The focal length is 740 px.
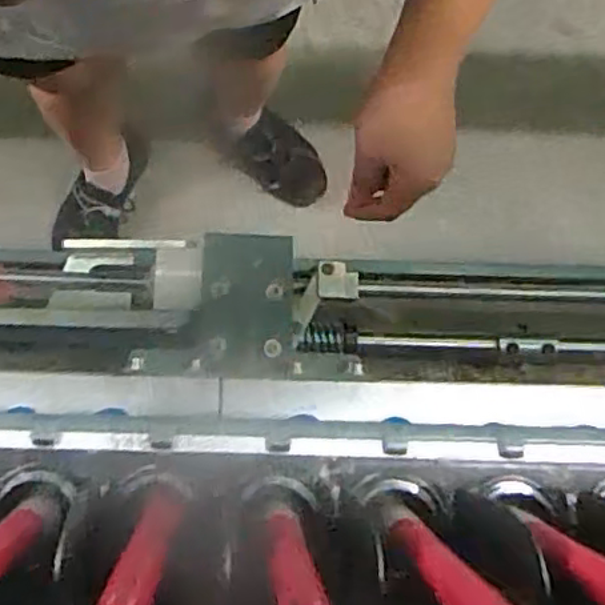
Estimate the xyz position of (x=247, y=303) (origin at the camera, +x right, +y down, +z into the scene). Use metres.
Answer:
(-0.065, -0.003, 0.834)

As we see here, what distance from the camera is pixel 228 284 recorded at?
2.669 ft

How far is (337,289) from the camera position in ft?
2.831

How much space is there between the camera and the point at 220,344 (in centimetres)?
82.5

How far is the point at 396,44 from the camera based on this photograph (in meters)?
0.427

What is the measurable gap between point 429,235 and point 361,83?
0.976 ft

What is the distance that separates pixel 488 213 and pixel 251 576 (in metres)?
0.877

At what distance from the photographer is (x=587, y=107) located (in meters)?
1.293

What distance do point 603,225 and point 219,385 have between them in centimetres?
85.4

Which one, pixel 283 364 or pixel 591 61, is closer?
pixel 283 364

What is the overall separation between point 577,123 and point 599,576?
1.080 meters

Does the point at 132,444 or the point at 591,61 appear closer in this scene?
the point at 132,444

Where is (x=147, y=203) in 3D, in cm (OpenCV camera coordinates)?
(-27.5, -17.8, 127.0)

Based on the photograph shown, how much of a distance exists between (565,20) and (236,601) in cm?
115.4

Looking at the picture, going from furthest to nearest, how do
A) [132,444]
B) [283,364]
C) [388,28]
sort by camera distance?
[388,28] > [283,364] > [132,444]

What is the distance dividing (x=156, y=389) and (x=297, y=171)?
1.813 ft

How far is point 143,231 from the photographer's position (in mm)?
1265

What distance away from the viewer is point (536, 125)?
50.22 inches

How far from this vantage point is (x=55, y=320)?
903mm

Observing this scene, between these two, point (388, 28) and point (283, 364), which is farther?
point (388, 28)

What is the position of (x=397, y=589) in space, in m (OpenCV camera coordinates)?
(0.050, 0.154, 0.440)

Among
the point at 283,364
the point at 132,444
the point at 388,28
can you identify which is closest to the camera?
the point at 132,444

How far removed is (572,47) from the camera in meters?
1.307
